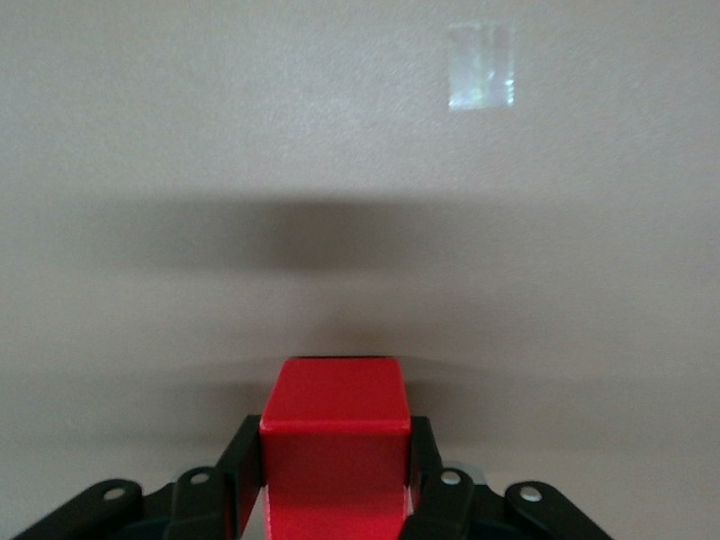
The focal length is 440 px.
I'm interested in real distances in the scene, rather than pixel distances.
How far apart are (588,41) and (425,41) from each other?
61 millimetres

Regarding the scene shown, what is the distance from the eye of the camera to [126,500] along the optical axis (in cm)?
10.4

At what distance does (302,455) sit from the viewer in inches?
5.61

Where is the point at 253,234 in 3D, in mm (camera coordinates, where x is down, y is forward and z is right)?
(-16, 176, -44)

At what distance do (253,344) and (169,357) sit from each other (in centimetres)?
3.7

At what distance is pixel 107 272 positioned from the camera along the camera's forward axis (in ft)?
0.585

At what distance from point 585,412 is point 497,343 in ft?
0.184

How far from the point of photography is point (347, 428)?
141 millimetres

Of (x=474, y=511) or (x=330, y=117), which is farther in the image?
(x=330, y=117)

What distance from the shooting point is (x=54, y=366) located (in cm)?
18.8

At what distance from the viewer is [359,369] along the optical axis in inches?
6.94

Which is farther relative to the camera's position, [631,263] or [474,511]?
[631,263]

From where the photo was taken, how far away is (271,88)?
0.531ft

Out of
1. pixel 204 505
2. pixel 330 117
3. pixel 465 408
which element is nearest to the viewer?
pixel 204 505

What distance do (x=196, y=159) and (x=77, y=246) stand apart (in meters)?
0.062

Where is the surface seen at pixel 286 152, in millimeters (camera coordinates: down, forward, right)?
(-47, 168, -30)

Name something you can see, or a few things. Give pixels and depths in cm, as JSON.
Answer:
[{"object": "red block", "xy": [333, 406], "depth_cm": 15.1}]

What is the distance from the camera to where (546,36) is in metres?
0.159
